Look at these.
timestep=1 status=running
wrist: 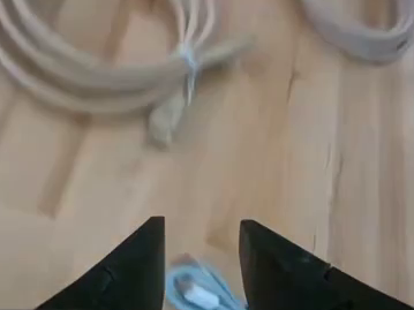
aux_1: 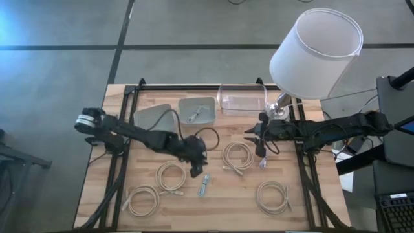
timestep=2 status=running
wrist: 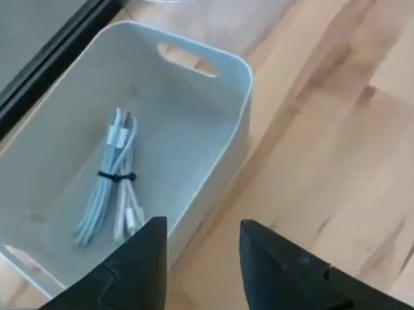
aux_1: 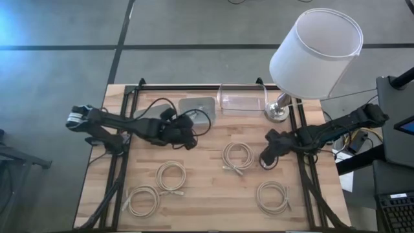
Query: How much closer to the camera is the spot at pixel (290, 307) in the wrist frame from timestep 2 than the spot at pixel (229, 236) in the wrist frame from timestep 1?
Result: 16.1 centimetres.
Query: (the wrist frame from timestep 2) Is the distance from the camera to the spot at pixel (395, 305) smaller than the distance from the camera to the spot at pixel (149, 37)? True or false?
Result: True.
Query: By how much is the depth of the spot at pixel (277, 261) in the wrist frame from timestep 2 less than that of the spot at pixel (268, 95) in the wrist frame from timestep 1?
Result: 20.8 centimetres.
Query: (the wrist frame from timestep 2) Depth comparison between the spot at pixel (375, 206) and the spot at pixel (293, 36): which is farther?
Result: The spot at pixel (293, 36).
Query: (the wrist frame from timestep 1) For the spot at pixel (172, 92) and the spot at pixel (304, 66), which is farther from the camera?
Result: The spot at pixel (304, 66).
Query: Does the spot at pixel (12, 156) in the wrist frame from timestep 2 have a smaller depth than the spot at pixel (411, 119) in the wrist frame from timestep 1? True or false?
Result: True.
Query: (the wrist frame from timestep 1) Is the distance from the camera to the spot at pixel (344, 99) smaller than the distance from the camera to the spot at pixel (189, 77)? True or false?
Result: False.
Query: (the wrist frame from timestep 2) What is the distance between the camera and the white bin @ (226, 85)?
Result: Around 29.0 centimetres.
